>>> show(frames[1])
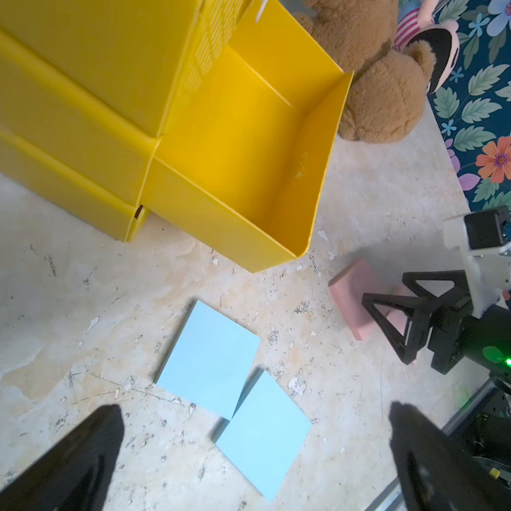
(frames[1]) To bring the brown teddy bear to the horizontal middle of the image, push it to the left.
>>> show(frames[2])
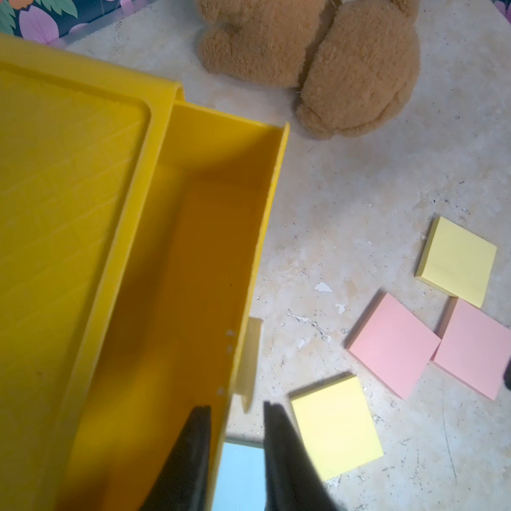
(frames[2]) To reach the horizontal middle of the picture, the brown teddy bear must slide left.
